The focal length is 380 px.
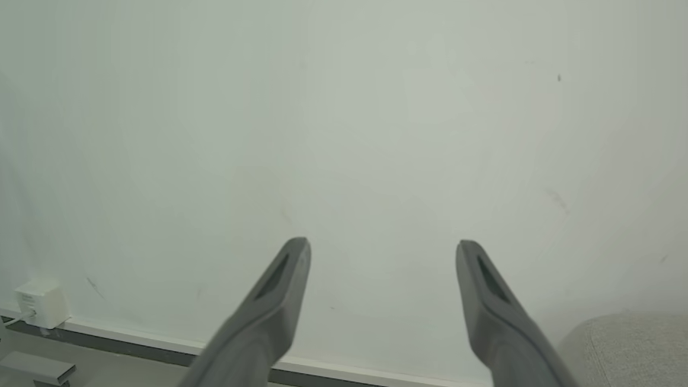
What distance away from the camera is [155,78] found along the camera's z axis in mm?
644

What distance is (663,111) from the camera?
42.8 centimetres

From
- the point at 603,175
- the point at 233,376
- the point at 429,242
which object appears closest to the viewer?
the point at 233,376

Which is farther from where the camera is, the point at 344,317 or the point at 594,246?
the point at 344,317

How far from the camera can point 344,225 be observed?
0.614m

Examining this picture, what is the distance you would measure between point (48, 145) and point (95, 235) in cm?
18.7

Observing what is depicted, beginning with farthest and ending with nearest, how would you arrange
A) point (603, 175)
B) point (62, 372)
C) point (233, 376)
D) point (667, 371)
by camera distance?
point (62, 372) → point (603, 175) → point (667, 371) → point (233, 376)

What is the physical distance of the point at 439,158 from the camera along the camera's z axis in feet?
1.757

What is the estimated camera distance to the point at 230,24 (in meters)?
0.580

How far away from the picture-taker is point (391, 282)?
616 mm

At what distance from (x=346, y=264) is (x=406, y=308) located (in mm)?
130

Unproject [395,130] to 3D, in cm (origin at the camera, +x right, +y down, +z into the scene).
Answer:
(7.3, -9.1, 54.5)

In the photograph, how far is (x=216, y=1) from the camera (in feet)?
1.896

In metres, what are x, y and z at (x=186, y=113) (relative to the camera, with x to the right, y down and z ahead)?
(-0.255, -0.129, 0.645)

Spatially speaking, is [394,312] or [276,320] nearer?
[276,320]

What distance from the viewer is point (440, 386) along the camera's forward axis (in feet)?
2.079

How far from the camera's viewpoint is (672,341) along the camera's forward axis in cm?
32.1

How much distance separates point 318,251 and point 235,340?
57.3 cm

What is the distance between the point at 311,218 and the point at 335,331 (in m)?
0.227

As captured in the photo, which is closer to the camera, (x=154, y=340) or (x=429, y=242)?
(x=429, y=242)

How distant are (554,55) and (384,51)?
0.221 metres

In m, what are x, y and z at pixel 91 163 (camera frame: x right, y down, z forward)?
(-0.466, -0.054, 0.737)

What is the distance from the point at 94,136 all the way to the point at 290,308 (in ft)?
2.535
